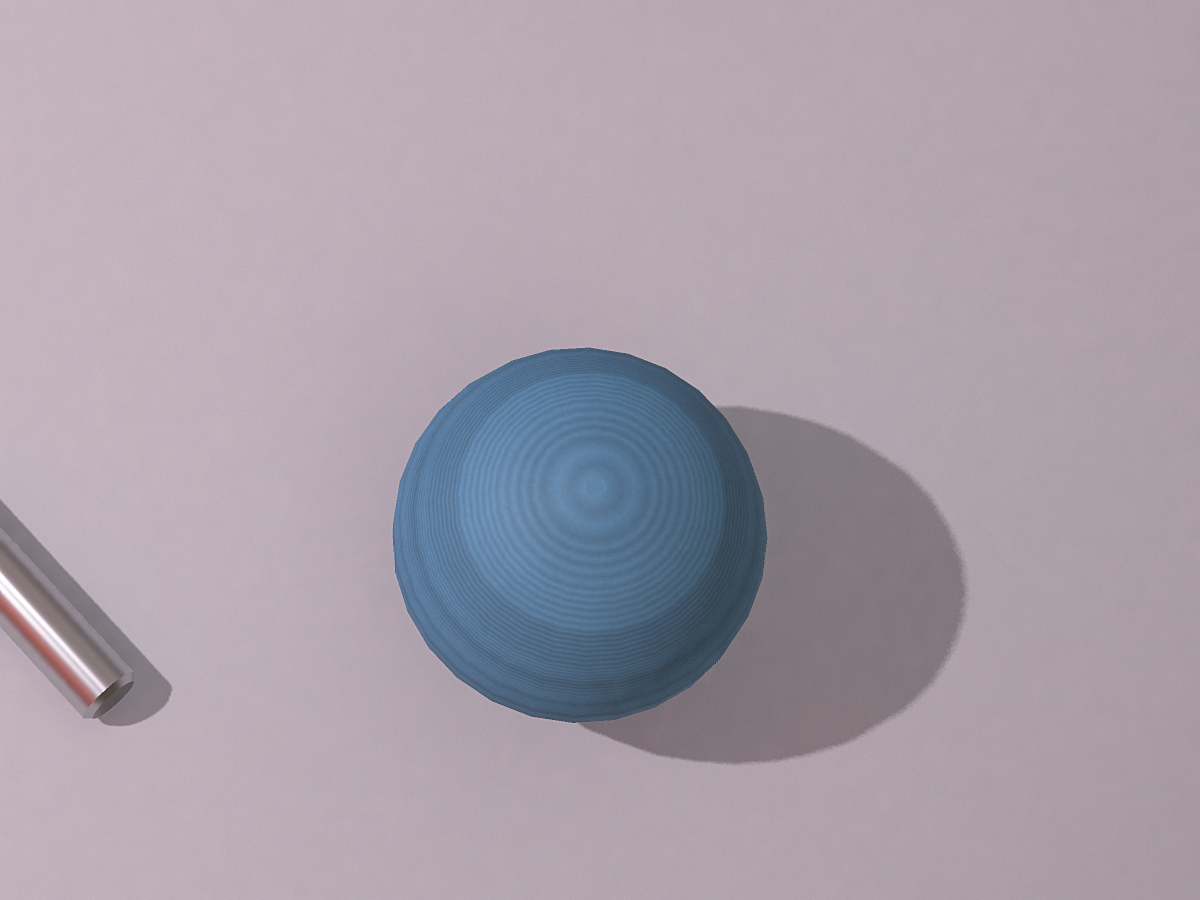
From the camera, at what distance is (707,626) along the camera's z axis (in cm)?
44.7

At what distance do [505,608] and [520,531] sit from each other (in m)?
0.01

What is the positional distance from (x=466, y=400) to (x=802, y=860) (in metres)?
0.09

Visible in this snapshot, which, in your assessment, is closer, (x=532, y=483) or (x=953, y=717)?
(x=532, y=483)

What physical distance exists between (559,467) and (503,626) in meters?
0.03

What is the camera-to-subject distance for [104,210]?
50.0 cm

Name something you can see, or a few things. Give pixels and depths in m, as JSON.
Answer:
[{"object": "ball", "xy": [579, 535], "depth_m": 0.435}]

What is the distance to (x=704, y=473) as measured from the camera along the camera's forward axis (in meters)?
0.44

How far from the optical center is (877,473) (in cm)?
50.0

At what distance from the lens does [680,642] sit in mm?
444

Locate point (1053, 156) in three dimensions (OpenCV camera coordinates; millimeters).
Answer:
(77, -50, 518)

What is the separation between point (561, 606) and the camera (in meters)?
0.44

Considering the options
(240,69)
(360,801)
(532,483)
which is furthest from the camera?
(240,69)

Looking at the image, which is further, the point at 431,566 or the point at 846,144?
the point at 846,144

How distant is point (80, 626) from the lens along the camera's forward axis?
47.2 cm

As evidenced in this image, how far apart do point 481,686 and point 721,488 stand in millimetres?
47

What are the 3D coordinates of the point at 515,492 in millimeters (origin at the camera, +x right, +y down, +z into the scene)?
(-12, 6, 437)

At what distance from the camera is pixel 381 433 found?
49.4 centimetres
